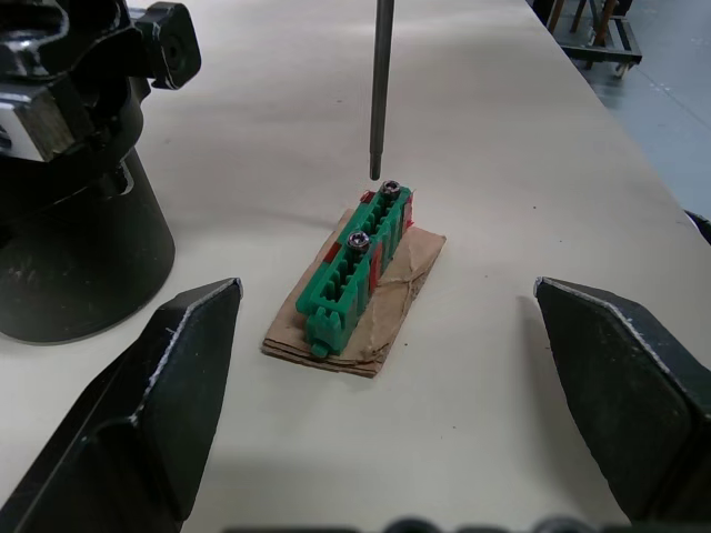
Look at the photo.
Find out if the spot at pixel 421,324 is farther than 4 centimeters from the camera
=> Yes
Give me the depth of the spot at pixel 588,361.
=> Roughly 8.0 centimeters
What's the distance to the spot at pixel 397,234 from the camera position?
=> Roughly 11.4 centimeters
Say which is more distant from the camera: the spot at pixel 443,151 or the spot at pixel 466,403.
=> The spot at pixel 443,151
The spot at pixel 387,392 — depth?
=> Roughly 9.1 centimeters
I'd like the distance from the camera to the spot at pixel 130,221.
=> Roughly 9.8 centimeters
